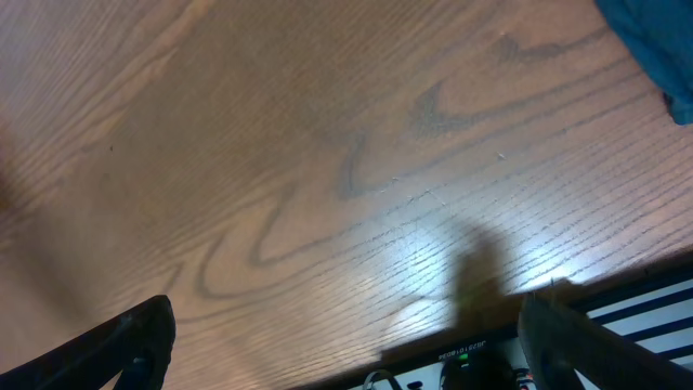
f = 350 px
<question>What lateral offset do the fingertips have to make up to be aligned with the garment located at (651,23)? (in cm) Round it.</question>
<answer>Right by 19 centimetres</answer>
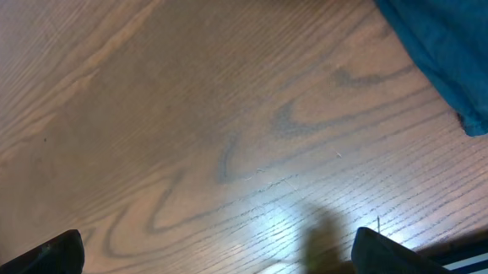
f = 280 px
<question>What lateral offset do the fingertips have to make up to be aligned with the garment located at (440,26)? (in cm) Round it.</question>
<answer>Right by 19 centimetres</answer>
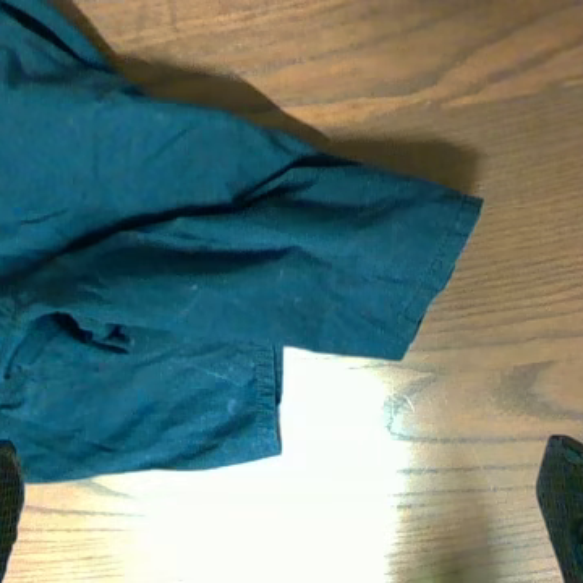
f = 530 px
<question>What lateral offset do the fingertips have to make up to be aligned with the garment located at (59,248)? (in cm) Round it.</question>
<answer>Left by 15 centimetres</answer>
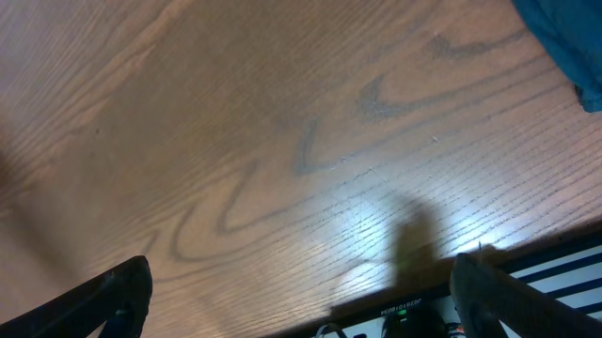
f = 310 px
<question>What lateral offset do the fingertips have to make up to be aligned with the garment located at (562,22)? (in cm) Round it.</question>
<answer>Right by 19 centimetres</answer>
